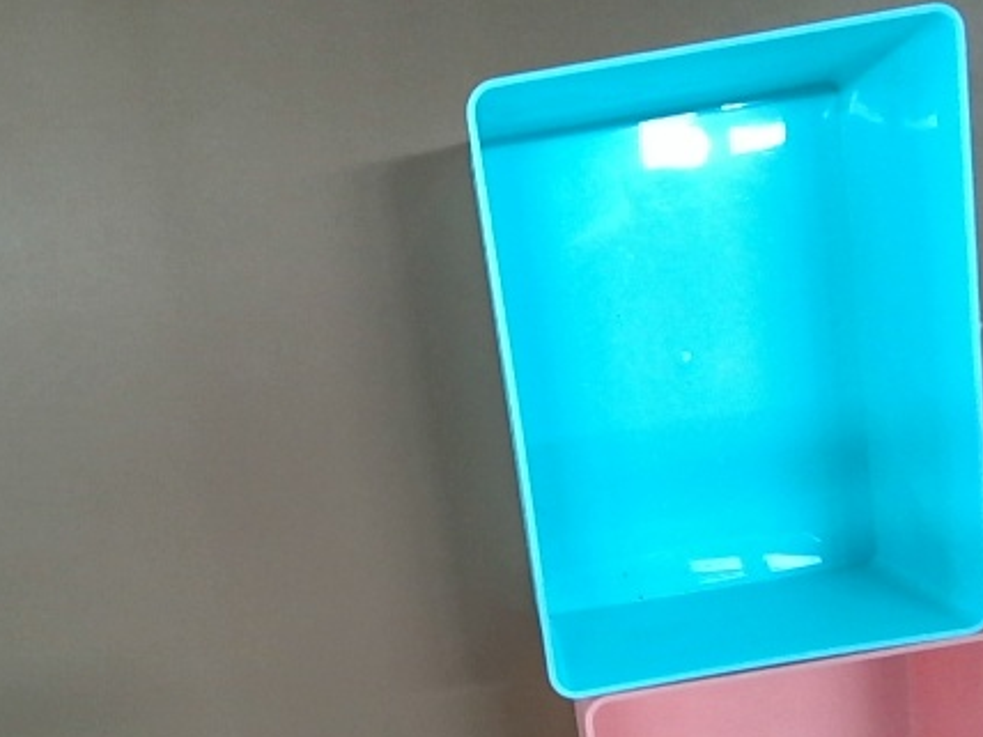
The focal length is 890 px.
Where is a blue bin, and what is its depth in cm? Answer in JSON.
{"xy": [729, 239], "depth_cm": 53.2}
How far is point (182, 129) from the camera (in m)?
0.516
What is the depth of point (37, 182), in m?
0.521
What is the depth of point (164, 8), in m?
0.505
